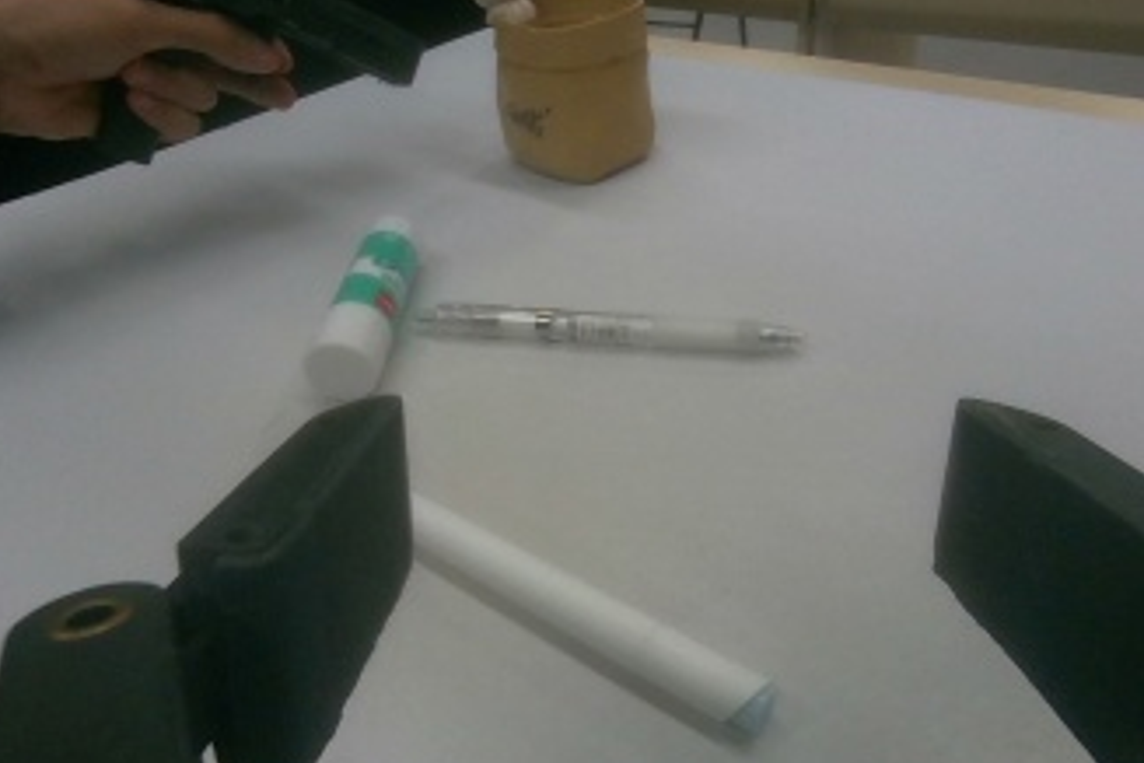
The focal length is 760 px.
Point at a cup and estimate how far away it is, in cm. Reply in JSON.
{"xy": [572, 57], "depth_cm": 35.2}
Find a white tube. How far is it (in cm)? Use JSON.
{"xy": [711, 684], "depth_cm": 16.4}
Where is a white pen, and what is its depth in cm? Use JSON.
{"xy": [453, 320], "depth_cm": 29.8}
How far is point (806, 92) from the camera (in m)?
0.465
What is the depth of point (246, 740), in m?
0.068
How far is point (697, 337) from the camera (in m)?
0.273
